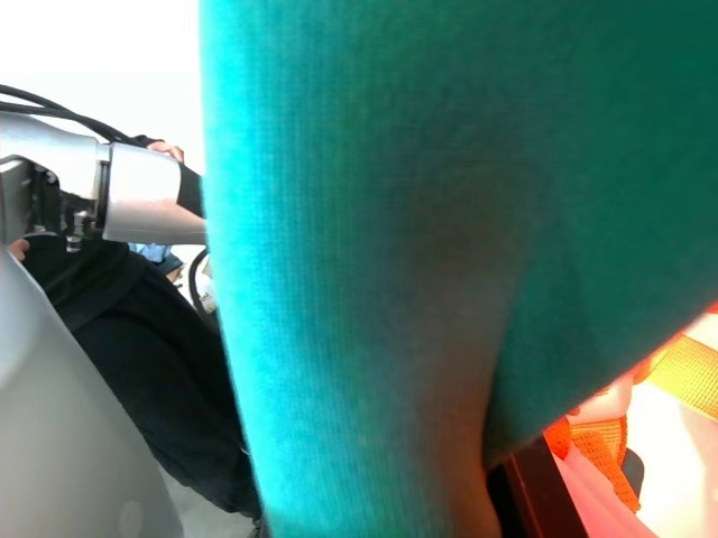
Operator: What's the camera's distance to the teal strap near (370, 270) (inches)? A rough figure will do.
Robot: 2 in
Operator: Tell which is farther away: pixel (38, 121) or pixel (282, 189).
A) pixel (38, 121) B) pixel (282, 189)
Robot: A
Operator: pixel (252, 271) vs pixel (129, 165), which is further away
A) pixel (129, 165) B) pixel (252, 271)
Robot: A
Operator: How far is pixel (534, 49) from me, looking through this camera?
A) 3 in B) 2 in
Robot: B
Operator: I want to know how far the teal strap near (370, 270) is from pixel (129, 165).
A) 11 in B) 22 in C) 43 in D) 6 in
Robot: A
